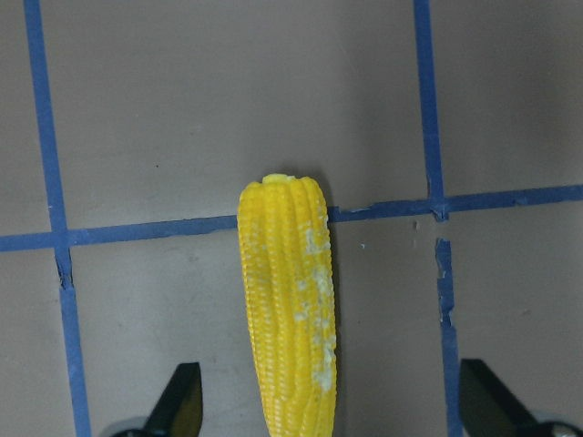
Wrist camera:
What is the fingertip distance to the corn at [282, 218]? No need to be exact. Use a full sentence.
The Euclidean distance from the gripper fingertips to the corn is 9 cm.
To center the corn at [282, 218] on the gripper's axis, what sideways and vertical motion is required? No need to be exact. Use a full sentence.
To line the gripper up with the corn at [282, 218] in its own frame, it should move 2 cm left and 5 cm up.
